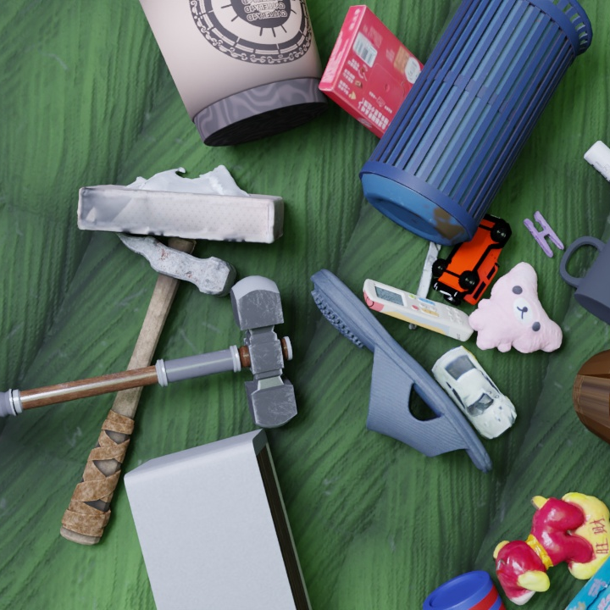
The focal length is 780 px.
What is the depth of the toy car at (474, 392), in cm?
81.3
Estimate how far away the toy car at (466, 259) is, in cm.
80.9
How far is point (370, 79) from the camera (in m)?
0.77
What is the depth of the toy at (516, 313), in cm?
80.7
